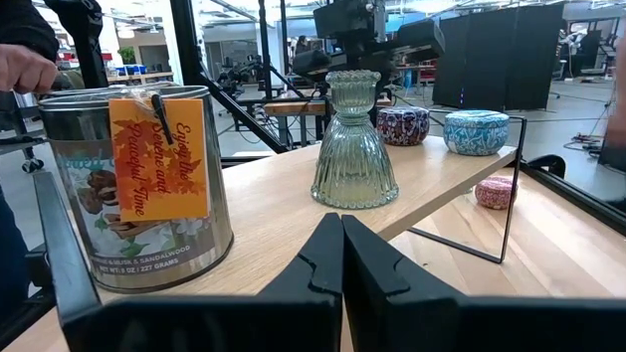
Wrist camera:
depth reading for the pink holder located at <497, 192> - 0.53 m
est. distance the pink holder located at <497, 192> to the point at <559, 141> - 4.44 m
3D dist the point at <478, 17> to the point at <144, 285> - 5.09 m
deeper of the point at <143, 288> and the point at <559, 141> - the point at <559, 141>
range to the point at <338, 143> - 0.24 m
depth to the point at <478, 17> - 4.20 m
